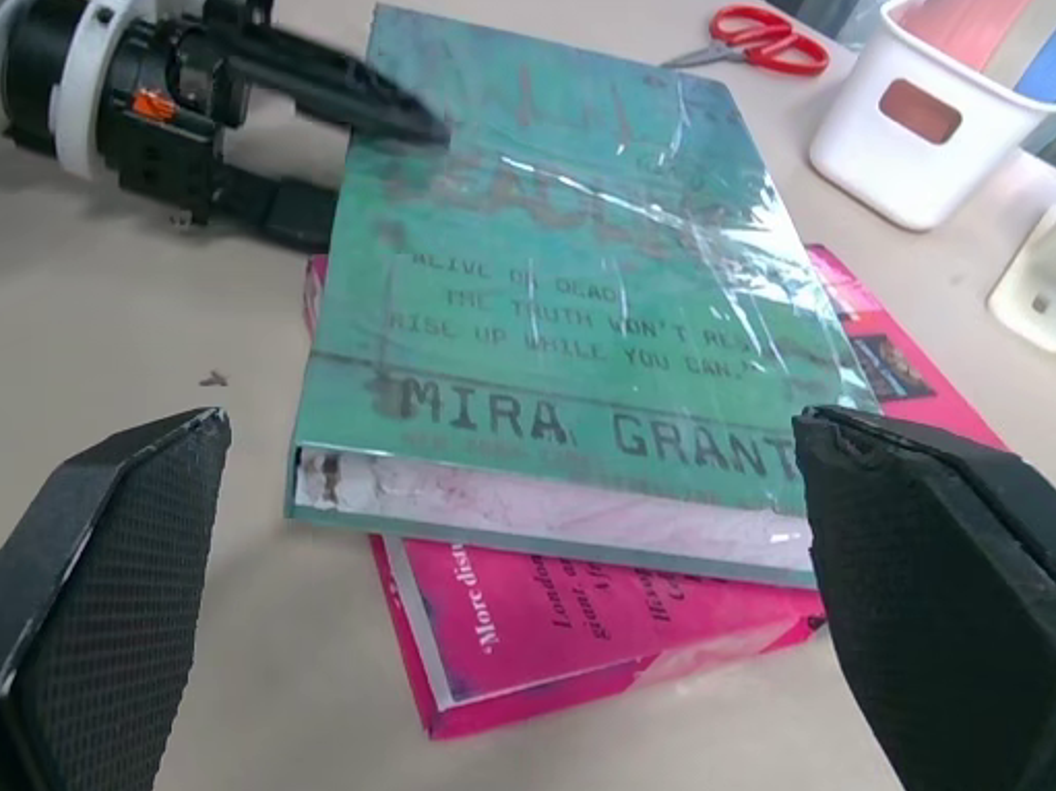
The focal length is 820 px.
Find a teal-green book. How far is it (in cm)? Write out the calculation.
Location: (579, 331)
Edge pixels: (332, 261), (855, 362)
Size in the image = √((855 − 332)² + (362 − 261)²) = 533 px
Real size ≈ 16.8 cm
Distance from the camera = focal length × real size / size in the image = 820 × 16.8 / 533 = 25.8 cm
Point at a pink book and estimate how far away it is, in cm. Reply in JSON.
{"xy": [511, 637], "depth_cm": 20.3}
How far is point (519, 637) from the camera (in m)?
0.204
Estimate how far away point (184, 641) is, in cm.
8.6
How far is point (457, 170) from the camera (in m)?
0.281
